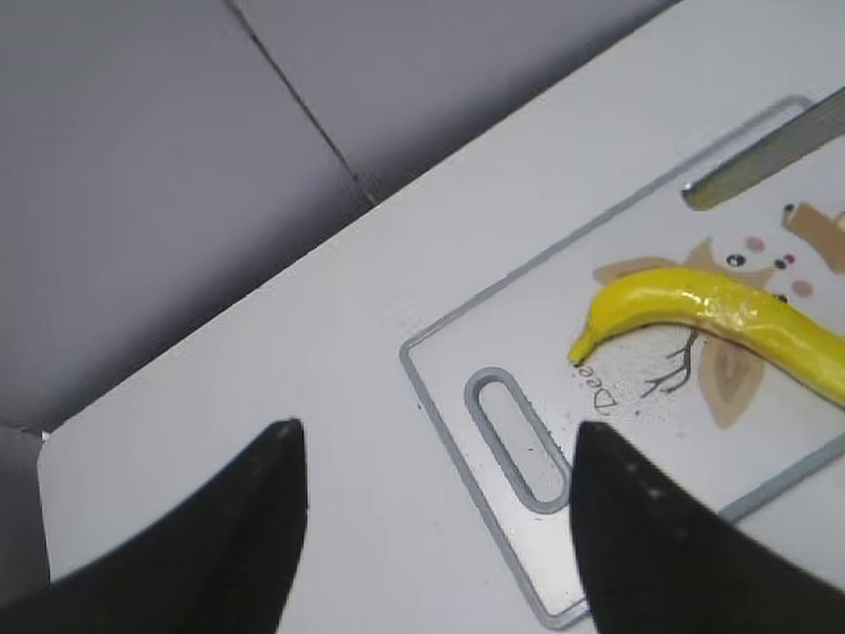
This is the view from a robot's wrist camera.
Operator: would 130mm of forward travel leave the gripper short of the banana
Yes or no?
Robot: Yes
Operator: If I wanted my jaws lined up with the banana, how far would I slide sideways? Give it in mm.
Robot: 175mm to the right to line up with the banana.
